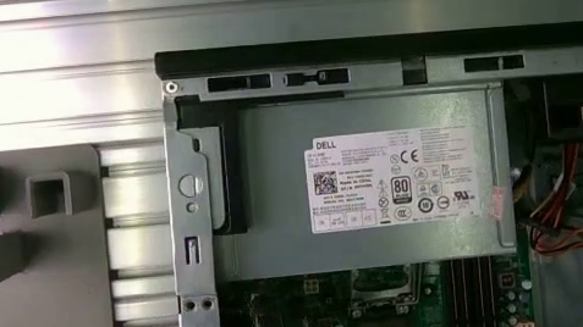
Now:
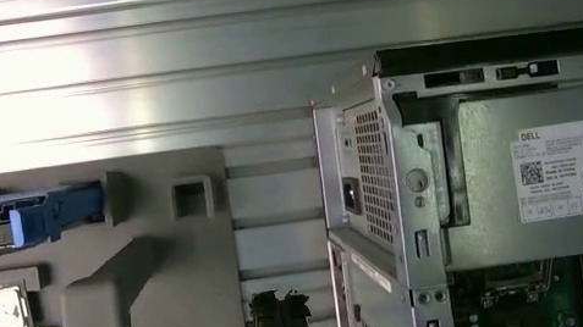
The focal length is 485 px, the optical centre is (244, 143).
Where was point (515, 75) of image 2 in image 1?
[301, 82]
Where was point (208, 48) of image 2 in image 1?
[90, 45]
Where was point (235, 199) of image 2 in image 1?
[109, 198]
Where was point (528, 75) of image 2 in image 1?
[317, 82]
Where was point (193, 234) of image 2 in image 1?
[67, 231]
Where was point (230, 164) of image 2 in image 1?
[106, 162]
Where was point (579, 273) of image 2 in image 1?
[451, 287]
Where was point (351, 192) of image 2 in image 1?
hidden
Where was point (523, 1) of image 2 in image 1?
[412, 10]
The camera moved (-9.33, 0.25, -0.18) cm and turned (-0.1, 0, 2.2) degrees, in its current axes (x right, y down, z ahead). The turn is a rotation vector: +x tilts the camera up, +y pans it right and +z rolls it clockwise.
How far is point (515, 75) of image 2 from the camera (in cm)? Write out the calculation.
Same point in image 1: (301, 82)
Lens distortion: small
Without the rotation = (301, 82) rotated by (0.1, 0, -2.2) degrees = (299, 79)
Shift in x = 299 − 515 = -216 px
Pixels from centre = 299 − 244 = 55 px
Depth = (focal length × move right − pixels from centre × move ahead) ÷ shift = (485 × (-9.33) − 55 × (-0.18)) ÷ (-216) = (-4525.05 − (-9.9)) ÷ (-216) = -4515.15 ÷ (-216) = 20.9 cm
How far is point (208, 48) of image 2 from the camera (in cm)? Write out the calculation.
Same point in image 1: (90, 45)
Lens distortion: small
Without the rotation = (90, 45) rotated by (0.1, 0, -2.2) degrees = (86, 50)
Shift in x = 86 − 208 = -122 px
Pixels from centre = 86 − 244 = -158 px
Depth = (focal length × move right − pixels from centre × move ahead) ÷ shift = (485 × (-9.33) − (-158) × (-0.18)) ÷ (-122) = (-4525.05 − 28.44) ÷ (-122) = -4553.49 ÷ (-122) = 37.3 cm
